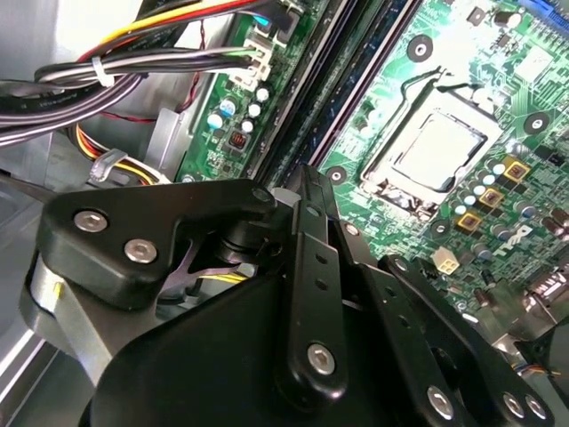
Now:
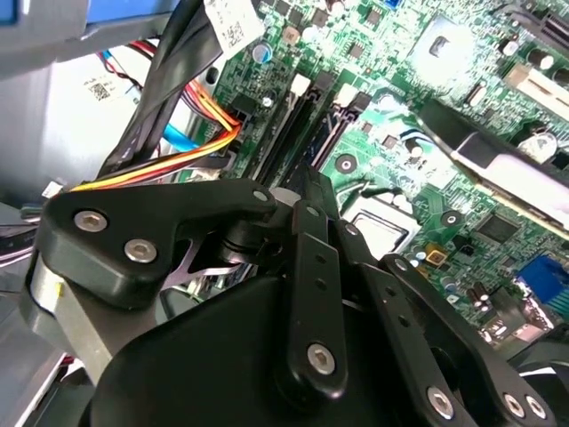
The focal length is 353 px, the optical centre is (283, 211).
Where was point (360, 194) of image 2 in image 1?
[434, 87]
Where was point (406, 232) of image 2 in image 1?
[484, 139]
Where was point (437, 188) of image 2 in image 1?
[525, 81]
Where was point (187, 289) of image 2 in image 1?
hidden
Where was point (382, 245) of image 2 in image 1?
[454, 157]
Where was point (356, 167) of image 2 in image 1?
[431, 53]
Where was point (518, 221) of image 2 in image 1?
out of view
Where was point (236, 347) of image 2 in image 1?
on the gripper
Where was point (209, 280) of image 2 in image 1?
hidden
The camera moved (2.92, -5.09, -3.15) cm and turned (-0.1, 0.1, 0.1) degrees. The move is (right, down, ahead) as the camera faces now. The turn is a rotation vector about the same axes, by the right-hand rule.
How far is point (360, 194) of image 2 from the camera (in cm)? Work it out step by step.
In image 1: (434, 87)
Lens distortion: small
Without the rotation = (434, 87) rotated by (0.1, -0.1, -0.1) degrees = (433, 86)
Shift in y = 86 - 194 = -108 px
Pixels from centre = 86 - 211 = -125 px
Depth = (focal length × move down - pixels from centre × move ahead) / shift = (353 × (-5.09) - (-125) × (-3.15)) / (-108) = (-1796.77 - 393.75) / (-108) = -2190.52 / (-108) = 20.3 cm
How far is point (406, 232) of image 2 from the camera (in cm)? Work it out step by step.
In image 1: (484, 139)
Lens distortion: small
Without the rotation = (484, 139) rotated by (0.1, -0.1, -0.1) degrees = (483, 138)
Shift in y = 138 - 232 = -94 px
Pixels from centre = 138 - 211 = -73 px
Depth = (focal length × move down - pixels from centre × move ahead) / shift = (353 × (-5.09) - (-73) × (-3.15)) / (-94) = (-1796.77 - 229.95) / (-94) = -2026.72 / (-94) = 21.6 cm
